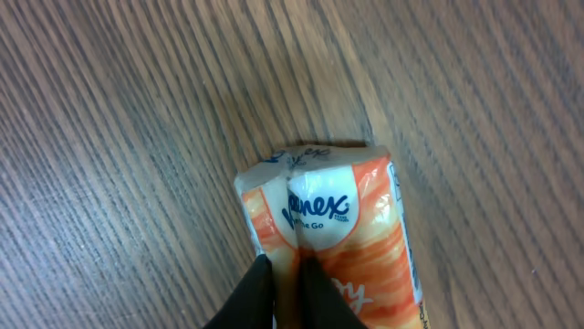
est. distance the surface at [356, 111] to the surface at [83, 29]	9.7 centimeters
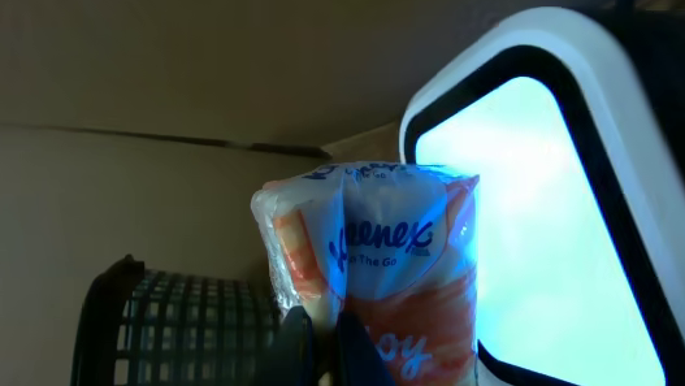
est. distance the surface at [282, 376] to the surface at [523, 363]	7.6 centimeters
